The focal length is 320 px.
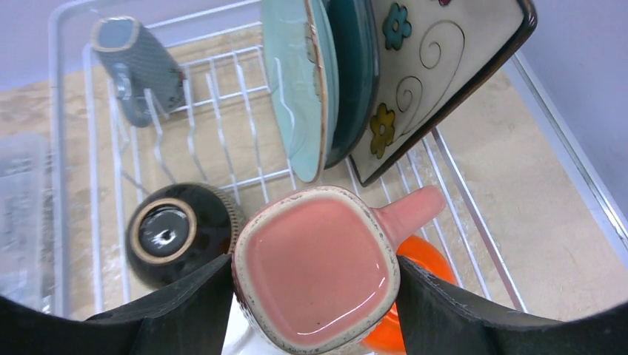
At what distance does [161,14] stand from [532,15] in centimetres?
41.8

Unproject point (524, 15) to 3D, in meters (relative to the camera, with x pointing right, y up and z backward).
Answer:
(0.098, 0.079, -0.151)

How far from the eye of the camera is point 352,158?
34.1 cm

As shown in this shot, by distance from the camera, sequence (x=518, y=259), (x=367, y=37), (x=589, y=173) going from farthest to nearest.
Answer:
(x=589, y=173) → (x=518, y=259) → (x=367, y=37)

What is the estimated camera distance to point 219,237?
0.274m

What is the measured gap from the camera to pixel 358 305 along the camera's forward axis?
0.345 ft

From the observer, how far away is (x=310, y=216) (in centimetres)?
11.5

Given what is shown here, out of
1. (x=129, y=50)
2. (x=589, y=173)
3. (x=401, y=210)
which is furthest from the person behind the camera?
(x=589, y=173)

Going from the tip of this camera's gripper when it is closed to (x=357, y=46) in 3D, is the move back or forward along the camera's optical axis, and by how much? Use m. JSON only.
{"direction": "forward", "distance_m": 0.049}

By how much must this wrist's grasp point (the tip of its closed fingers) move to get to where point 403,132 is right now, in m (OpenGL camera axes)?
(0.068, 0.075, -0.106)

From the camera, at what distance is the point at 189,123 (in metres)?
0.387

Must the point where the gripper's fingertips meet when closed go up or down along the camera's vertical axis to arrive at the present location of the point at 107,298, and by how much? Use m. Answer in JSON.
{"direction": "down", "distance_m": 0.086}

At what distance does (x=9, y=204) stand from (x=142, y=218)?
0.694 ft

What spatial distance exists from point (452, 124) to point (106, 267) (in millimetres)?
421

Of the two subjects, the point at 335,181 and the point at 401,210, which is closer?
the point at 401,210

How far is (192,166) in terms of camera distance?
0.374 metres

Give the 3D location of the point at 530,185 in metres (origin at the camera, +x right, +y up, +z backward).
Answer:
(0.233, -0.004, -0.352)

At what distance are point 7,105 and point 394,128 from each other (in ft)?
1.611

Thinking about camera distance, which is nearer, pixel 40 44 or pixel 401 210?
pixel 401 210

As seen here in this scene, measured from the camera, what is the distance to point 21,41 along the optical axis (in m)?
0.381

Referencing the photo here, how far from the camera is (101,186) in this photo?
372 mm

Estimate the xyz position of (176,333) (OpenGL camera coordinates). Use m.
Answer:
(-0.036, -0.038, -0.080)

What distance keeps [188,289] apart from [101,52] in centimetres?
29.7

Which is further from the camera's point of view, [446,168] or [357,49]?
[446,168]

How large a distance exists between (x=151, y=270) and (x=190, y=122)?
19.3cm

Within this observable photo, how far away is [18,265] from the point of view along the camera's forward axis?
328mm

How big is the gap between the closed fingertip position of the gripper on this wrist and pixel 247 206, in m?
0.223
